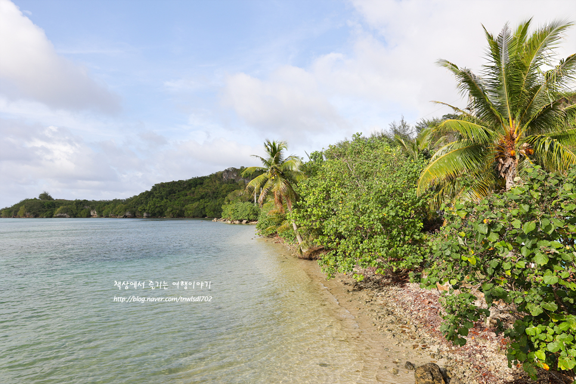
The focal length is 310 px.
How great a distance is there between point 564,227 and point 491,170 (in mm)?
8878

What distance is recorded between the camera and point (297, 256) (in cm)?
2186

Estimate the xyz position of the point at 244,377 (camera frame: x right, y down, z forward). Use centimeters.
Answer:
(-91, 392, 649)

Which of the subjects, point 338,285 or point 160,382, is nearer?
point 160,382

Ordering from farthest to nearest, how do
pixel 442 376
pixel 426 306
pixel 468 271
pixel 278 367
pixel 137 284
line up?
1. pixel 137 284
2. pixel 426 306
3. pixel 278 367
4. pixel 442 376
5. pixel 468 271

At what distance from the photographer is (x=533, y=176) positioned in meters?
3.85

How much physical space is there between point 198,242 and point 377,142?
2582 centimetres

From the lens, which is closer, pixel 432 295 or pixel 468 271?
pixel 468 271

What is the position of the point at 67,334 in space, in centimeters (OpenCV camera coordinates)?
(-657, 425, 912)

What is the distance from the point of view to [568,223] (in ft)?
11.7

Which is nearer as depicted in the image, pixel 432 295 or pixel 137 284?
pixel 432 295

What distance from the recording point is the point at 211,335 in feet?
28.7

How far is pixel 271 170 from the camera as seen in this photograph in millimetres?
21422

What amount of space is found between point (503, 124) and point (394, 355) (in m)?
8.40

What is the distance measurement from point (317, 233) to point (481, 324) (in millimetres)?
13046

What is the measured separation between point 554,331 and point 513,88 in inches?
373

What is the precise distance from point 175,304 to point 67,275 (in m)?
10.4

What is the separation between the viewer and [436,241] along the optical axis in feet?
15.7

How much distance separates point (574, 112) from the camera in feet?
31.6

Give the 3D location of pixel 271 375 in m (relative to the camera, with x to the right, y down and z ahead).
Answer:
(-0.36, 3.89, 6.48)

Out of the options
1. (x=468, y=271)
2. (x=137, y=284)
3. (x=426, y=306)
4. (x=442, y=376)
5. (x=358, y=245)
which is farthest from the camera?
(x=137, y=284)

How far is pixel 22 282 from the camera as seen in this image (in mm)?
16094

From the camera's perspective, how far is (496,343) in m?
6.52
